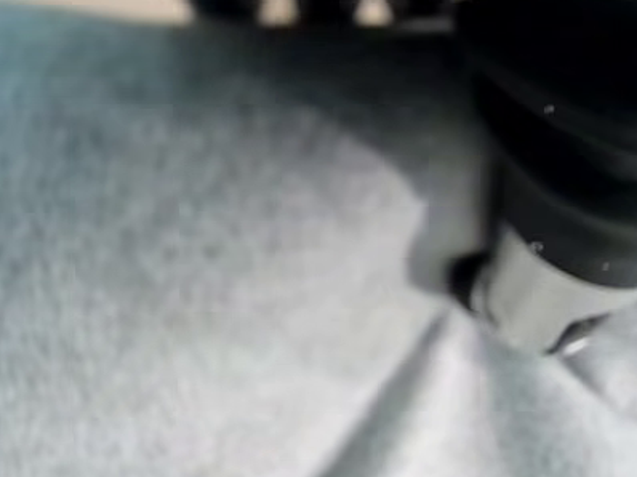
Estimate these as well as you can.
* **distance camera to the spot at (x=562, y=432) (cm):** 10.0
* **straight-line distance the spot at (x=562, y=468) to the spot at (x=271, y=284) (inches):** 2.9
